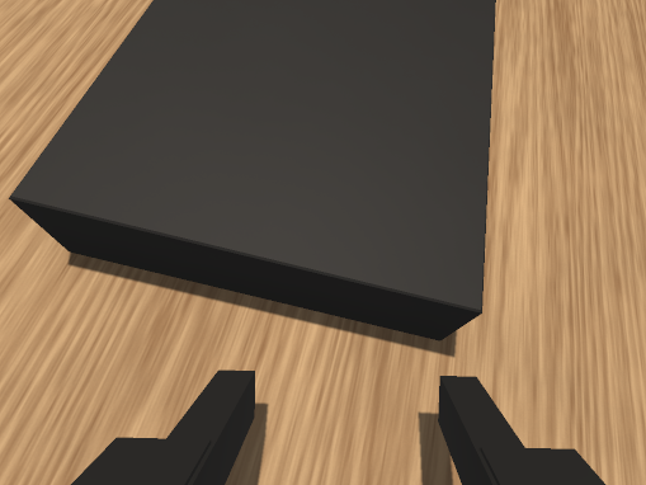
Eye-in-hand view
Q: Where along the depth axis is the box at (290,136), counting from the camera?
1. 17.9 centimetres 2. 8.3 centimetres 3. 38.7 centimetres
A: 1.
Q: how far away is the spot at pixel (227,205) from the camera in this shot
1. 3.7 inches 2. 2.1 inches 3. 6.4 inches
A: 3.
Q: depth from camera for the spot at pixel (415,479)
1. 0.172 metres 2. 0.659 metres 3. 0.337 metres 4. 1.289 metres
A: 1.
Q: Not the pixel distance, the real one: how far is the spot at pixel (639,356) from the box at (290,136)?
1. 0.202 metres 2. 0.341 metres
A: 1.
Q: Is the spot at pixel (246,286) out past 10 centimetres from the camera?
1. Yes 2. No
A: 1.
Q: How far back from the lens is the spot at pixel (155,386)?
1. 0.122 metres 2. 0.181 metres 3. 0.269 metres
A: 2.
